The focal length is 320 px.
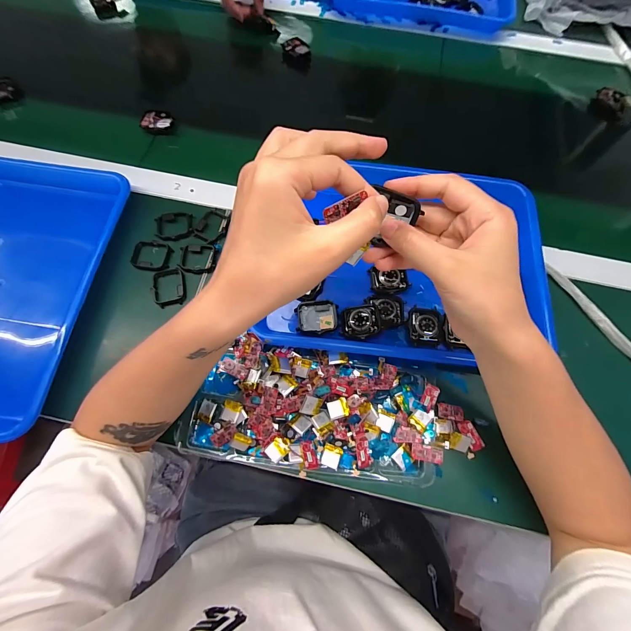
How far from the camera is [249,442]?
321 millimetres

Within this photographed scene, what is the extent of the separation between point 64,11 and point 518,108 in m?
1.76

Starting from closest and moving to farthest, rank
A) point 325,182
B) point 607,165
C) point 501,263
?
1. point 325,182
2. point 501,263
3. point 607,165

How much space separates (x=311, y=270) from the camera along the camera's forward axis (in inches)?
6.77

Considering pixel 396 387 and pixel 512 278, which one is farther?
pixel 396 387

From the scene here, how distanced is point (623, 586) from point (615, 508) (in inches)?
1.89

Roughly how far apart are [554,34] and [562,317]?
0.51m

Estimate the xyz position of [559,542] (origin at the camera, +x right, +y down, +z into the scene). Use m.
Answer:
(0.207, 0.192, 0.272)

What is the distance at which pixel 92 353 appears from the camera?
0.40 m

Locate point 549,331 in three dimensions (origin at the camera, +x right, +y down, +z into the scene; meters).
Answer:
(0.244, 0.017, 0.337)

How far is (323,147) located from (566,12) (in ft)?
2.21

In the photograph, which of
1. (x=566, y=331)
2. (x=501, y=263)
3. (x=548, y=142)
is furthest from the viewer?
(x=548, y=142)

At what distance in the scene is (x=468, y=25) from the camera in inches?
21.70

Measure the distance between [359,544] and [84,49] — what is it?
150.8 cm

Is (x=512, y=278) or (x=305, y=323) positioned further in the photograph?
(x=305, y=323)

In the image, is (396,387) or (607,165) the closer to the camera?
(396,387)

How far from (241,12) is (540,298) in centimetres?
63.3

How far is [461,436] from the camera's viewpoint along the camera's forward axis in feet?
1.08

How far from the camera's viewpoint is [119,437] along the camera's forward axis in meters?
0.26

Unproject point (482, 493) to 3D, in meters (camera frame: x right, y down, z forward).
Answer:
(0.170, 0.181, 0.326)

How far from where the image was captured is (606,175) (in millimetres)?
1258

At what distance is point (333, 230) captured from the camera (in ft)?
0.57

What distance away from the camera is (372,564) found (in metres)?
0.40
